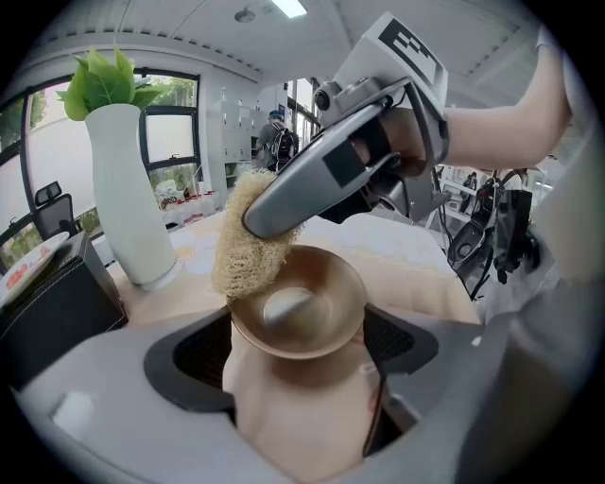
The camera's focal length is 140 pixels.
At what distance from the camera does point (418,308) appear? In feet, please. Tell me briefly. 0.5 ft or so.
the depth at point (195,200)? In feet, please. Tell me briefly. Somewhere near 6.3 ft.
By what amount is point (227,169) deeper than point (178,220)? In feet, please. Tell me briefly. 1.3 ft, approximately.
Can you tell how far point (341,249) is from the camera? In feet, please. Tell me briefly. Around 0.9 ft.
how far point (199,213) from point (227,169)
In feet, please. Tell me briefly. ~2.9 ft
